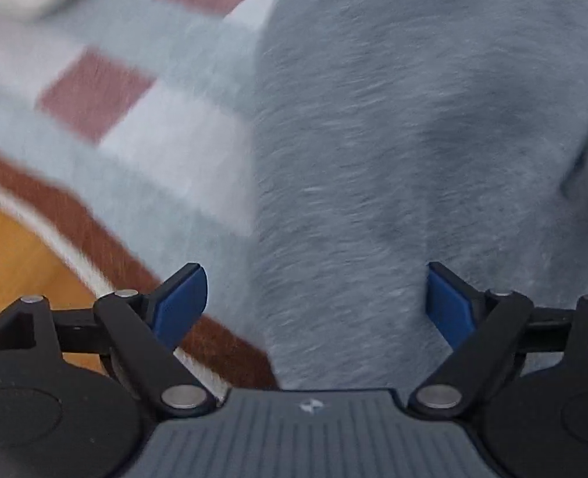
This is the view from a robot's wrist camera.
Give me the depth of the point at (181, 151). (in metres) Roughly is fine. 0.22 m
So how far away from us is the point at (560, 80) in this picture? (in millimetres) 164 mm
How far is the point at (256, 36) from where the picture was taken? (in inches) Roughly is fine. 10 in
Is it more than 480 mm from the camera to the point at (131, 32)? No
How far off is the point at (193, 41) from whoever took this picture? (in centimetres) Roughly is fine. 26 cm
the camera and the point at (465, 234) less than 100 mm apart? No
